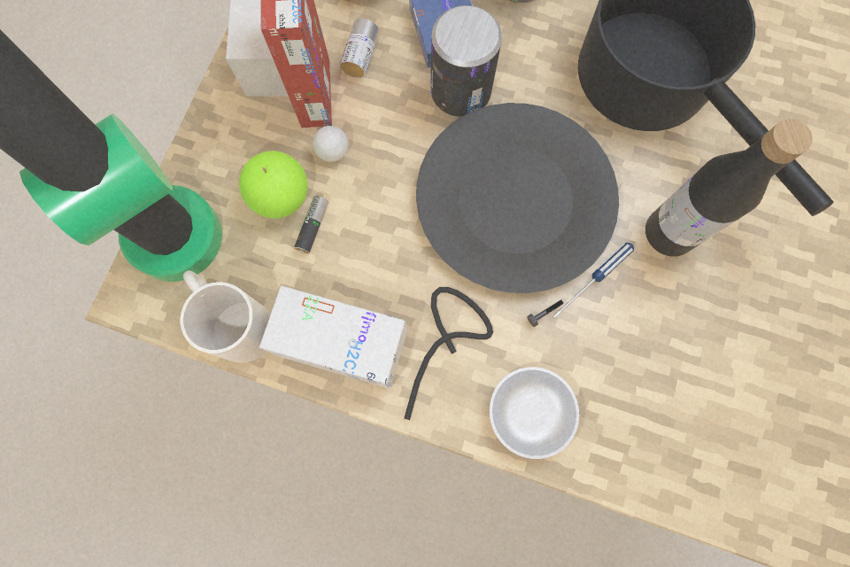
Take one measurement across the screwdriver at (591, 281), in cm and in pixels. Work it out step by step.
Physical span ≈ 12.2 cm
Opposite edges: (553, 317), (632, 244)
Apparent span = √((632 - 553)² + (317 - 244)²) = 108 px
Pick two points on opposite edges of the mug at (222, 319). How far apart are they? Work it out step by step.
Physical span ≈ 8.0 cm
Opposite edges: (183, 307), (263, 332)
Apparent span = √((263 - 183)² + (332 - 307)²) = 84 px
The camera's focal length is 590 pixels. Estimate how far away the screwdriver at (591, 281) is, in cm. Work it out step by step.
Depth = focal length × physical span / apparent span = 590 × 12.2 / 108 = 66.6 cm
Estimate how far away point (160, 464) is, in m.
1.38
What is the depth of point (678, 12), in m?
0.73
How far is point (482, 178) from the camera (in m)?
0.69
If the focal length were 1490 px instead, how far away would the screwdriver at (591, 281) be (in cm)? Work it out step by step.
Depth = focal length × physical span / apparent span = 1490 × 12.2 / 108 = 168.3 cm
